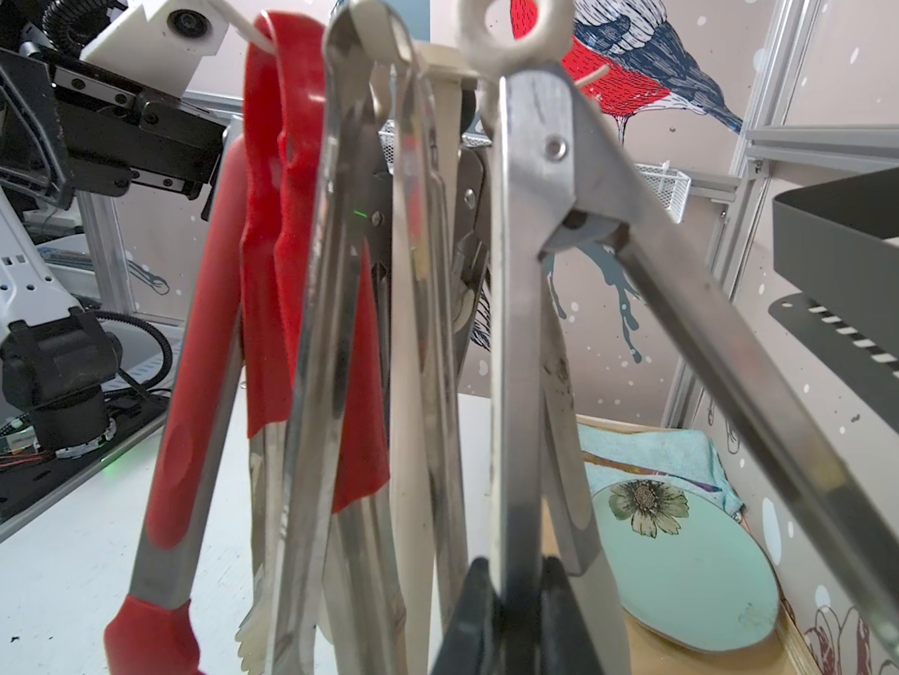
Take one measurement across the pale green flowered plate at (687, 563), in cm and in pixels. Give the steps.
Physical size ≈ 18.8 cm
Edges: (663, 482), (718, 650)
Size in the image = √((718 - 663)² + (650 - 482)²) = 177 px
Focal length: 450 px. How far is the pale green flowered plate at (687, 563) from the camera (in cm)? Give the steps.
Distance from the camera = focal length · physical size / size in the image = 450 · 18.8 / 177 = 47.8 cm
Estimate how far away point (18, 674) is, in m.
0.330
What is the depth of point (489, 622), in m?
0.075
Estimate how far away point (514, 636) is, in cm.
7.4
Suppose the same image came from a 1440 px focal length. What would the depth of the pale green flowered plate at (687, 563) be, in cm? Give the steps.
Distance from the camera = focal length · physical size / size in the image = 1440 · 18.8 / 177 = 152.9 cm
